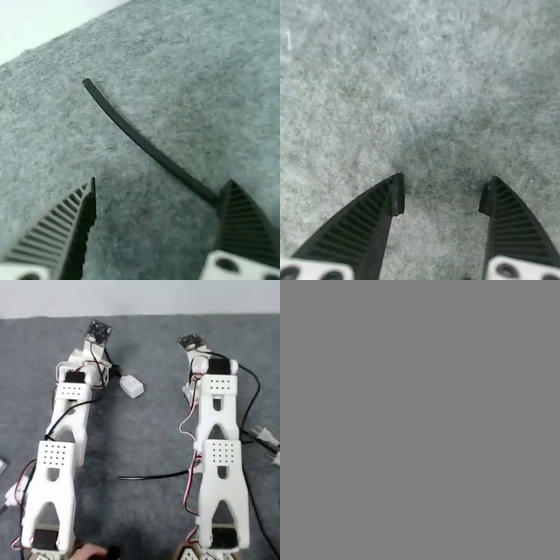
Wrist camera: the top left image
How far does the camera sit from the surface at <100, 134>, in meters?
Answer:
0.16 meters.
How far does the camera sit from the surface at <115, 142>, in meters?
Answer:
0.16 meters.
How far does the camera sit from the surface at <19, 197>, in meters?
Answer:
0.15 meters.
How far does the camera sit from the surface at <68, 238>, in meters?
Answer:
0.09 meters.
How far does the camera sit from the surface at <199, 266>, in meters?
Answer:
0.13 meters.
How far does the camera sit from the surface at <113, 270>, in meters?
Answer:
0.13 meters.
